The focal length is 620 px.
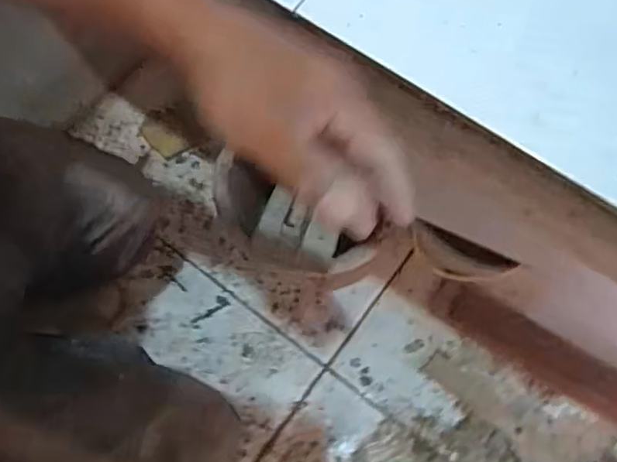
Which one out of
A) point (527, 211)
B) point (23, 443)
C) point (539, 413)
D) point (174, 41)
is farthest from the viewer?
point (539, 413)

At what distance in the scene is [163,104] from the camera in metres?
1.164

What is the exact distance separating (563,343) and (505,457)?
0.690 feet

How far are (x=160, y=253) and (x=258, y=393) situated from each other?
30.0cm

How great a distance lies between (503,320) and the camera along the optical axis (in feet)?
3.434

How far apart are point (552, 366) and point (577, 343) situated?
0.195 ft

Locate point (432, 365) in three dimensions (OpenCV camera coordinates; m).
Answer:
(0.203, 0.221, 1.028)

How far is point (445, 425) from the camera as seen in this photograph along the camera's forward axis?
3.286 feet

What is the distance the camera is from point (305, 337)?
41.47 inches

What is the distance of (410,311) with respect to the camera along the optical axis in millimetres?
1048

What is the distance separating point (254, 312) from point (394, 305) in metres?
0.238

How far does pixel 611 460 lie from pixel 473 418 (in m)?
0.212

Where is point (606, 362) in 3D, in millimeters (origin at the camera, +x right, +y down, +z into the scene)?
(484, 214, 1020)

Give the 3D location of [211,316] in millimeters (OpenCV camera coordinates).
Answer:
(-166, 145, 1061)

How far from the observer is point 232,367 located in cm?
103.4

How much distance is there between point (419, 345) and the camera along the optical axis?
1.033 meters

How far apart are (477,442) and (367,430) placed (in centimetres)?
17.5

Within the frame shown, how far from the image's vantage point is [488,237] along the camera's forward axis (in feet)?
2.801

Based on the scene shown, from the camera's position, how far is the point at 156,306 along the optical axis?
1.068 metres

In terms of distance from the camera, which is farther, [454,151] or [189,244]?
[189,244]

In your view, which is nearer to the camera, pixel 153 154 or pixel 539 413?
pixel 539 413

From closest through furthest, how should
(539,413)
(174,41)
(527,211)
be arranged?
(174,41)
(527,211)
(539,413)

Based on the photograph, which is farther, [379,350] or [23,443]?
[379,350]
